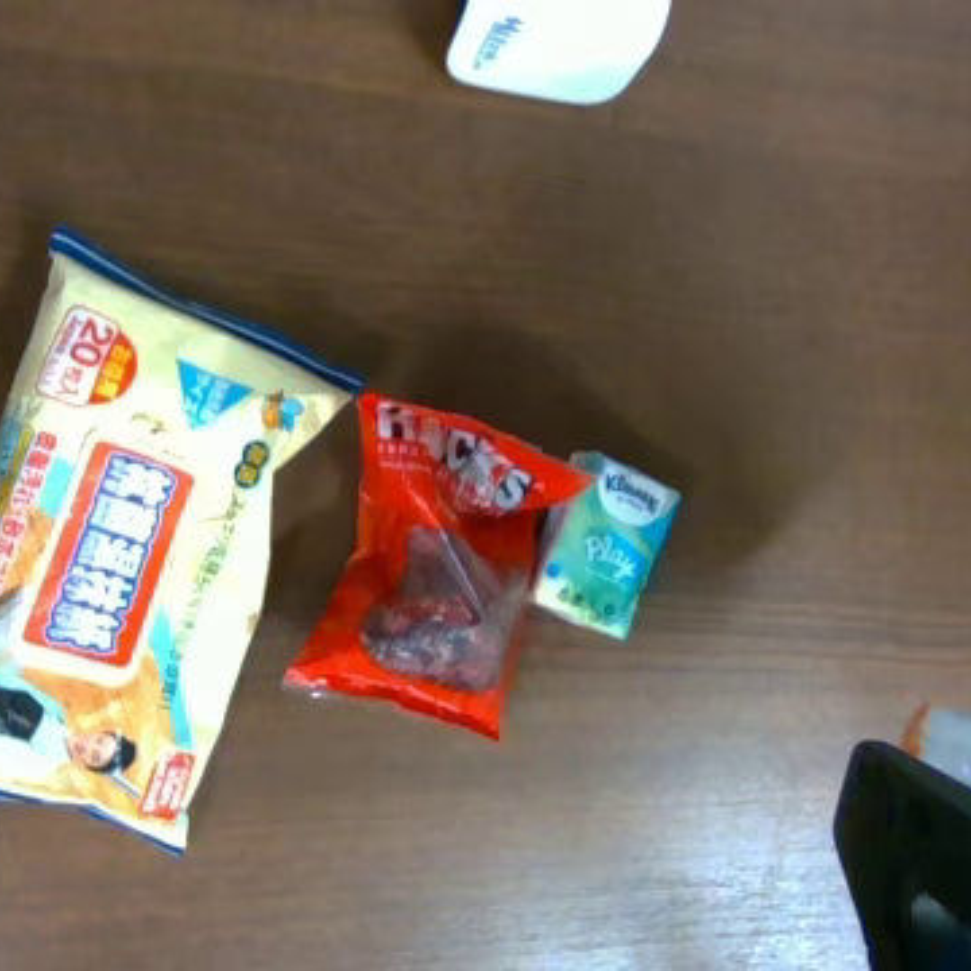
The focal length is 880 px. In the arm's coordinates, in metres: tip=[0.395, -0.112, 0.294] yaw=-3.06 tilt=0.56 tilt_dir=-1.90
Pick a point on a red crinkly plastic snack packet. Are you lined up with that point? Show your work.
Red crinkly plastic snack packet: at (408, 645)
Spot straight below the gripper: (248, 599)
Error right in the image ≈ 0.063 m
Error up in the image ≈ -0.018 m
Image right, in the arm's axes = (cos(yaw), sin(yaw)) = (cos(-3.06), sin(-3.06)) = (-0.997, -0.082)
Image up, in the arm's axes = (-sin(yaw), cos(yaw)) = (0.082, -0.997)
Move = error right × image right + error up × image up = 0.063 × (-0.997, -0.082) + (-0.018) × (0.082, -0.997) = (-0.064, 0.013) m
Goal = tip + move = (0.395, -0.112) + (-0.064, 0.013) = (0.331, -0.099) m
Length of the move = √((-0.064)² + 0.013²) = 0.065 m
Lined up (within 0.02 m)? 0.065 ≥ 0.02, so no
